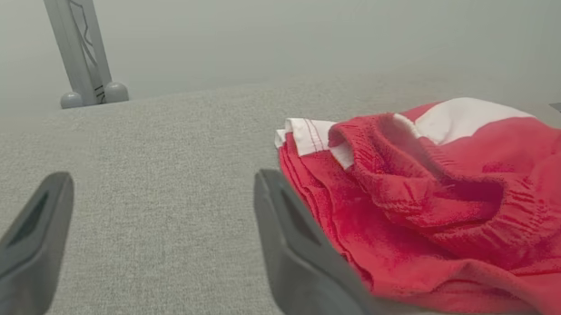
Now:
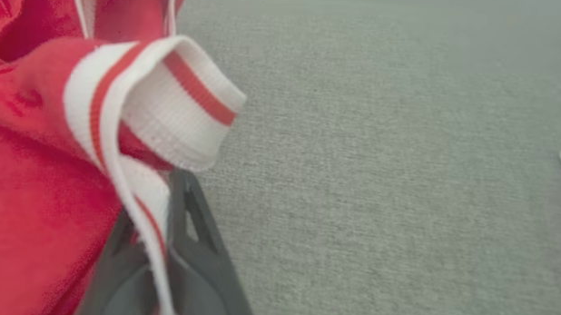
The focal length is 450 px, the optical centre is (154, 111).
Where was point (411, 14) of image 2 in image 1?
[209, 91]
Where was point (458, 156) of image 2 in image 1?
[220, 156]
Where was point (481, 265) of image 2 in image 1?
[224, 200]
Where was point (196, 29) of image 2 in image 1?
[75, 128]
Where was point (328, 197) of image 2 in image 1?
[146, 191]
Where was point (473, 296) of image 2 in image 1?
[218, 214]
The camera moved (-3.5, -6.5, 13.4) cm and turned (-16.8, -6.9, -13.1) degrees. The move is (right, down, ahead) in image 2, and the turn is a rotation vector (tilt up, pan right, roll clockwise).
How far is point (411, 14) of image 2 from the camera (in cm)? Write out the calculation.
In image 1: (209, 91)
Lens distortion: small
Without the rotation = (209, 91) rotated by (16.8, 6.9, 13.1) degrees = (289, -27)
Shift in x = 289 - 411 = -122 px
Pixels from centre = 289 - 154 = 135 px
Depth = (focal length * move right - pixels from centre * move ahead) / shift = (450 * (-3.5) - 135 * 13.4) / (-122) = (-1575 - 1809) / (-122) = -3384 / (-122) = 27.7 cm
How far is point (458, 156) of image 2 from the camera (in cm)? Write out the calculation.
In image 1: (220, 156)
Lens distortion: small
Without the rotation = (220, 156) rotated by (16.8, 6.9, 13.1) degrees = (280, 44)
Shift in x = 280 - 458 = -178 px
Pixels from centre = 280 - 154 = 126 px
Depth = (focal length * move right - pixels from centre * move ahead) / shift = (450 * (-3.5) - 126 * 13.4) / (-178) = (-1575 - 1688.4) / (-178) = -3263.4 / (-178) = 18.3 cm
